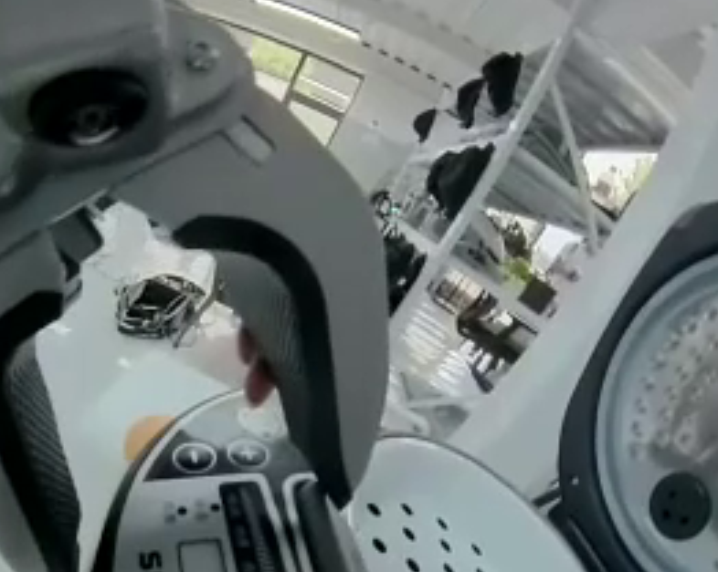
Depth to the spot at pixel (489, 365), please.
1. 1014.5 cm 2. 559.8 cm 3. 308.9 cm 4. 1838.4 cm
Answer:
3
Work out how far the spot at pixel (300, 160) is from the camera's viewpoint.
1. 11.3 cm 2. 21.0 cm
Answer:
1
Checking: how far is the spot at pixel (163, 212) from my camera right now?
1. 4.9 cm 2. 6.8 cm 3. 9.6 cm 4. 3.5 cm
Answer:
3
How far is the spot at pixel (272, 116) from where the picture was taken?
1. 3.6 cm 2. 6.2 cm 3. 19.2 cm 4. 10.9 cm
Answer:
4
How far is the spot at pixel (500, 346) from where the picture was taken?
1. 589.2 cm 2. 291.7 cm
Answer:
2
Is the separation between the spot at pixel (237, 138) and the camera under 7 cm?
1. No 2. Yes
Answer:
1
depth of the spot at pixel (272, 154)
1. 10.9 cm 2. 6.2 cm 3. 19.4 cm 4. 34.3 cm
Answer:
1
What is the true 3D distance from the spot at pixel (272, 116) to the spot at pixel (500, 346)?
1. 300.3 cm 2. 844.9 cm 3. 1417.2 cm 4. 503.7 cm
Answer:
1
